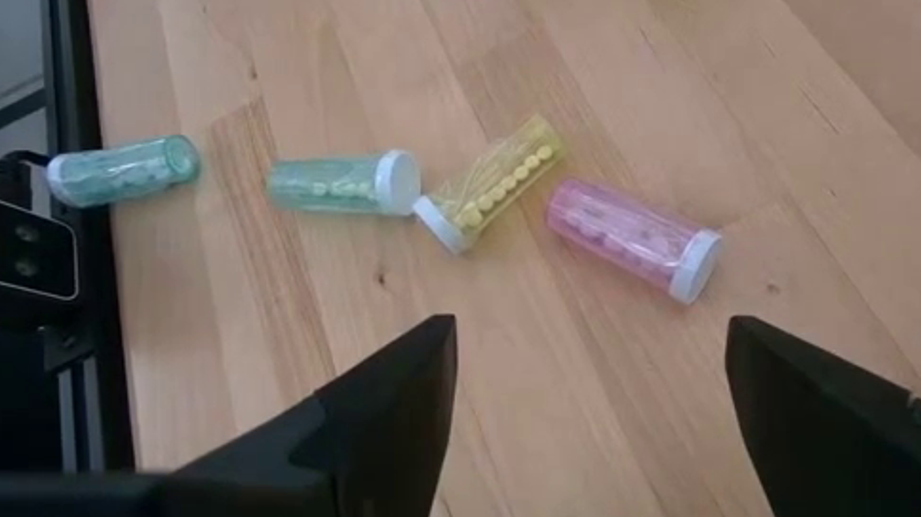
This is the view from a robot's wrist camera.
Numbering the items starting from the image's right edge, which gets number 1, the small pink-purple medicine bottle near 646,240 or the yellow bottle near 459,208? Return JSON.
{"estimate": "the small pink-purple medicine bottle"}
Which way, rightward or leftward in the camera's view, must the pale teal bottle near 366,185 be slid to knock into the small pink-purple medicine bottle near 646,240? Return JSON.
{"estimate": "rightward"}
